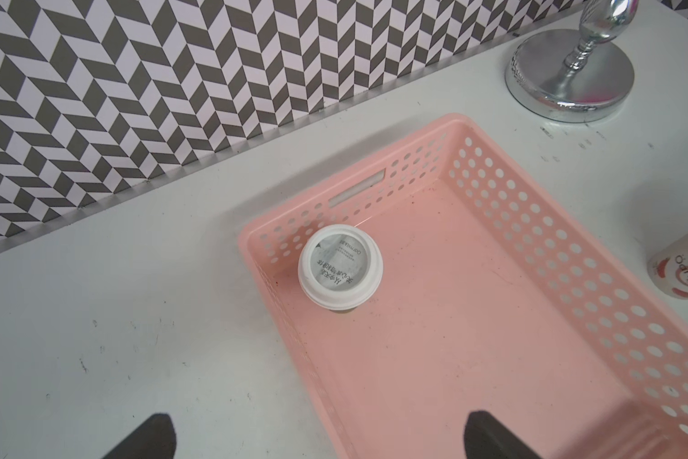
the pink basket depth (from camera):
30.1cm.
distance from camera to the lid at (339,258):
26.7cm.
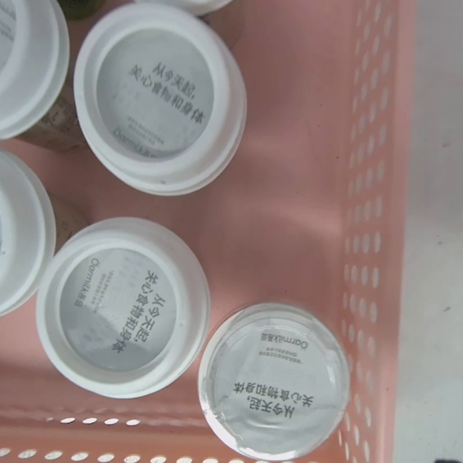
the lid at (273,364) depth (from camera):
17.2cm.
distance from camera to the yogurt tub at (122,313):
16.1cm.
